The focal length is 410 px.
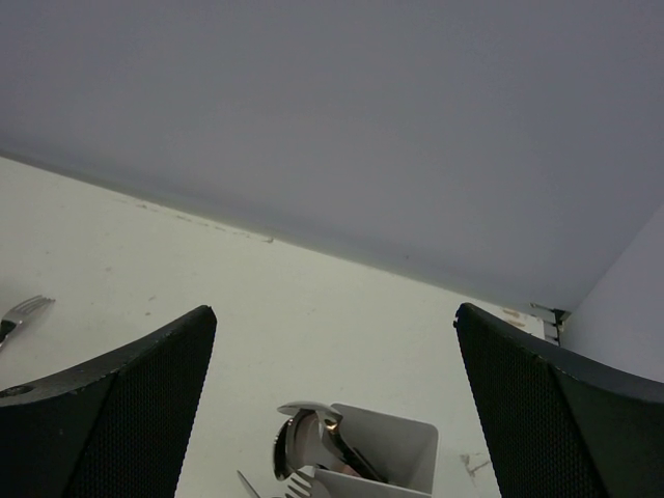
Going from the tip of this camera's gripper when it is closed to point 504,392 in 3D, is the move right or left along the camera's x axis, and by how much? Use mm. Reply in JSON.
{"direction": "right", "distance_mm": 45}

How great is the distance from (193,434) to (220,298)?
19.1 cm

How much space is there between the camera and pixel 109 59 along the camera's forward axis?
1.944ft

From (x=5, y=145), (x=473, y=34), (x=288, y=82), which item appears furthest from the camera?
(x=5, y=145)

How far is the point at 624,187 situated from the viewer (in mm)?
501

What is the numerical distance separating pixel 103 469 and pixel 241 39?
54.9cm

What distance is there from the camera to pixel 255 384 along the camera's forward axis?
1.584ft

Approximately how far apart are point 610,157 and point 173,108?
0.601m

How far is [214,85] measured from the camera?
1.872ft

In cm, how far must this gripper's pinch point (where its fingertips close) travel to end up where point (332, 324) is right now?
42.2

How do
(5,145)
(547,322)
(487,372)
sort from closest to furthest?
(487,372) → (547,322) → (5,145)

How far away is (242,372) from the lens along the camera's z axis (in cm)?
49.2

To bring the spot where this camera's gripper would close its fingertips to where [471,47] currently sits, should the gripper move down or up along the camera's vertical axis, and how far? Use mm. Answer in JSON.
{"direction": "up", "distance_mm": 250}

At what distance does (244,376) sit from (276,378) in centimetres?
3.8

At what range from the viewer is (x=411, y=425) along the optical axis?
336 mm

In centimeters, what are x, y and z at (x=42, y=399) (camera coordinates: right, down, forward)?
(-4.8, 2.3, 6.4)

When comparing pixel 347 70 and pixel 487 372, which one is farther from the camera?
pixel 347 70

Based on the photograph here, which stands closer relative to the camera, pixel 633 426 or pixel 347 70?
pixel 633 426

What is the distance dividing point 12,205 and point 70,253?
0.164 m

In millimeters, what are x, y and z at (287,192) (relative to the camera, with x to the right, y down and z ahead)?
(-84, -101, 657)

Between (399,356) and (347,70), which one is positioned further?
(399,356)

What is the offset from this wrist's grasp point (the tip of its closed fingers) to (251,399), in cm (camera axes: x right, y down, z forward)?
(-10.1, 14.9, 31.9)

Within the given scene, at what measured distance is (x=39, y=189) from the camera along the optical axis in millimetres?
691

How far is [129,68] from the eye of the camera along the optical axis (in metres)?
0.593

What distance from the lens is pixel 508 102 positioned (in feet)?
1.562

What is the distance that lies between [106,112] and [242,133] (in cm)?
24.5

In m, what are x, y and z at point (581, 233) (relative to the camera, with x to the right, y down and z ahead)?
(0.333, -0.030, 0.559)
